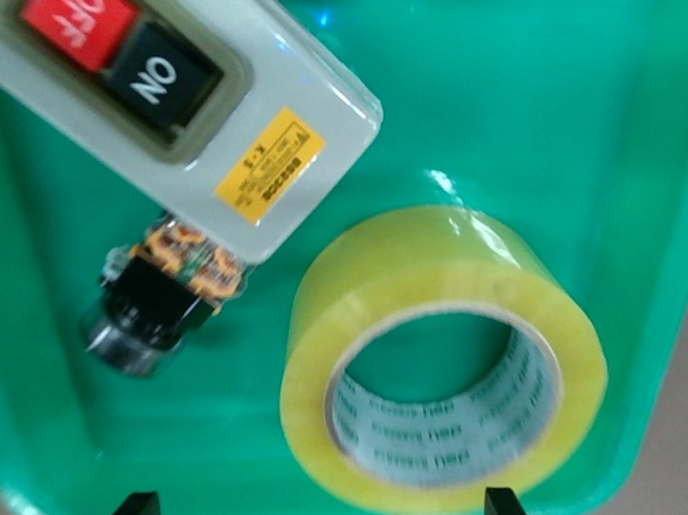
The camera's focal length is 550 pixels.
which one closer to camera, the surface at (21, 258) or the tape located at (446, 358)?
the surface at (21, 258)

which one closer to camera, the surface at (215, 477) or the green tray located at (583, 88)?
the green tray located at (583, 88)

which one closer to camera, the surface at (237, 394) or the surface at (363, 157)?
the surface at (363, 157)

How far away does the surface at (384, 256) sit from the point where this was shot?
175 millimeters

I'm wondering how far the surface at (215, 477) is from the green tray located at (583, 88).
217 millimeters

Estimate depth: the surface at (306, 446).
188 millimeters

